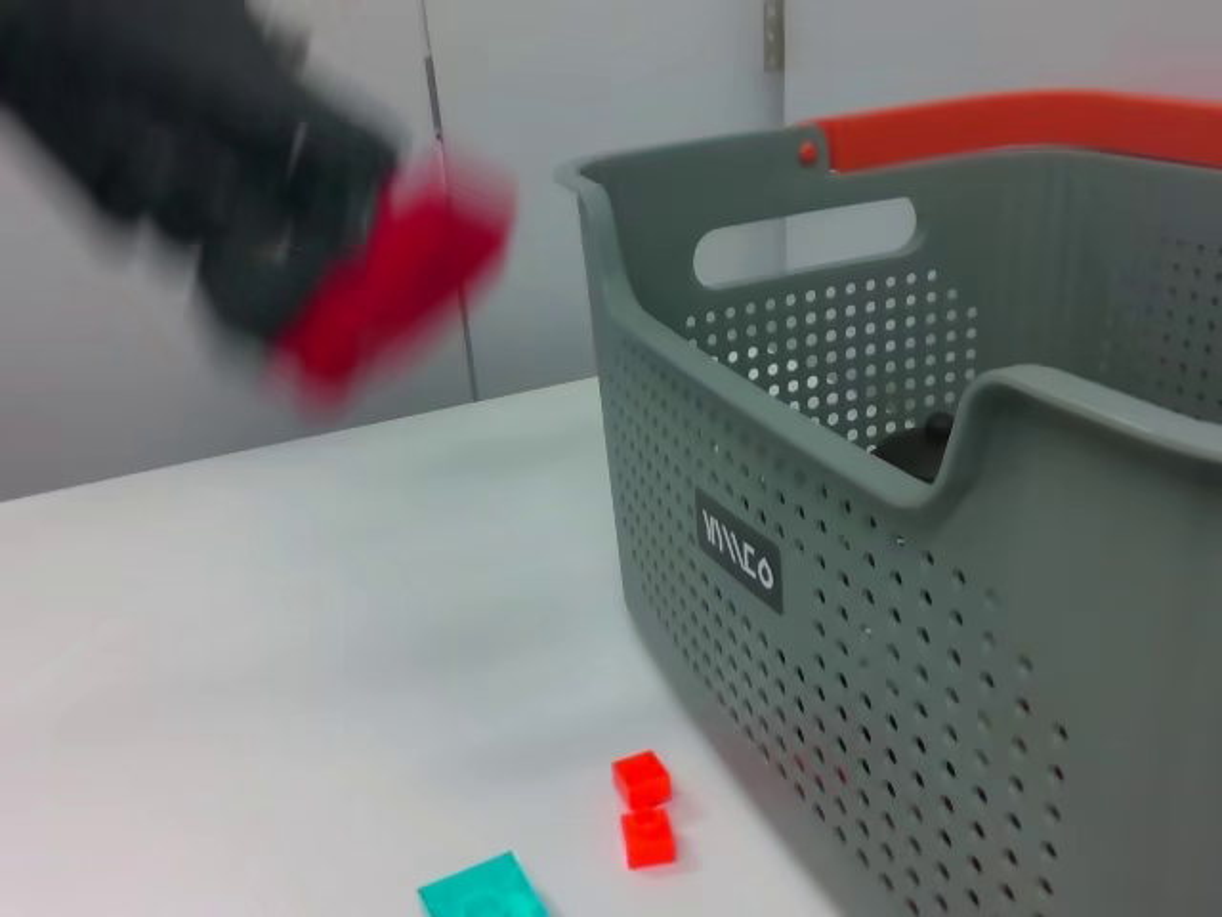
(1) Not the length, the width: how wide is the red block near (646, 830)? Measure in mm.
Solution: 16 mm.
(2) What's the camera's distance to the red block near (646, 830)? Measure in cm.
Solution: 37.4 cm.
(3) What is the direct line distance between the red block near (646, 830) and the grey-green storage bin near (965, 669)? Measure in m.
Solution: 0.156 m.
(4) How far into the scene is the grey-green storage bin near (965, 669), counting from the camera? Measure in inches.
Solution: 10.0 in.
